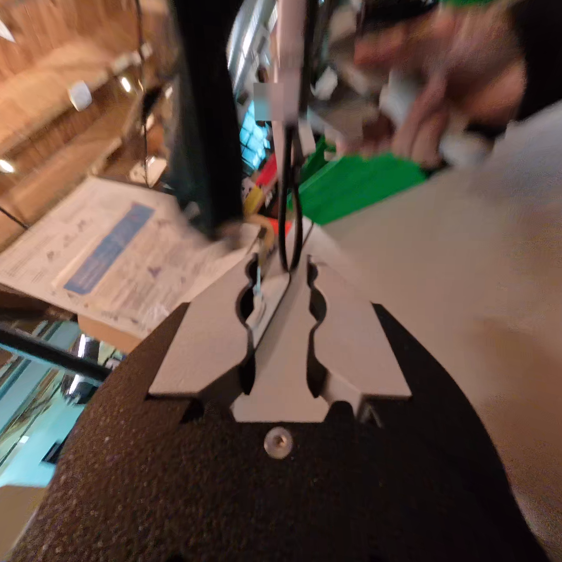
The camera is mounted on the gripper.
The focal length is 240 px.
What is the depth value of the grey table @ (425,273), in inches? around 8.9 inches
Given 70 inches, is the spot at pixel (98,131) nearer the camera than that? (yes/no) no
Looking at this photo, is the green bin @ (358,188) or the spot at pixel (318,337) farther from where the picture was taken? the green bin @ (358,188)
